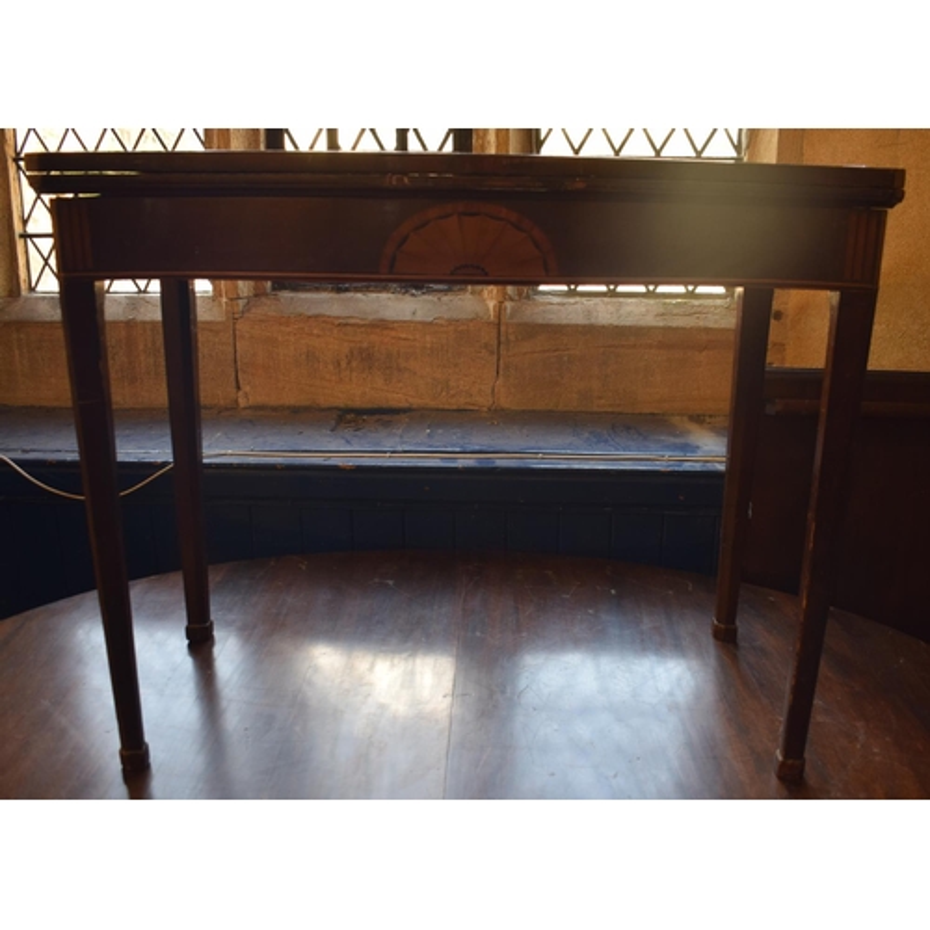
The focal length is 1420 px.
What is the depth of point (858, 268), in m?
1.465
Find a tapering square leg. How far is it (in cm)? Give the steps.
Position in the image: (105, 504)
Edges: (79, 281), (134, 769)
Size in the image = √((134 − 79)² + (769 − 281)²) = 491 px
True size ≈ 54.1 cm
Depth = focal length × true size / size in the image = 1420 × 54.1 / 491 = 156.5 cm
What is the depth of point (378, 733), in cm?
172.7
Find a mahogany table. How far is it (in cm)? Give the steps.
Position in the image: (465, 250)
Edges: (64, 302), (867, 309)
Size in the image = √((867 − 64)² + (309 − 302)²) = 803 px
True size ≈ 83.2 cm
Depth = focal length × true size / size in the image = 1420 × 83.2 / 803 = 147.1 cm
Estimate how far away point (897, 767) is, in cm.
166.1
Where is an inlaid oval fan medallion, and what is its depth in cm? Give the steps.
Position in the image: (469, 244)
Edges: (385, 244), (551, 246)
Size in the image = √((551 − 385)² + (246 − 244)²) = 166 px
True size ≈ 17.1 cm
Depth = focal length × true size / size in the image = 1420 × 17.1 / 166 = 146.3 cm
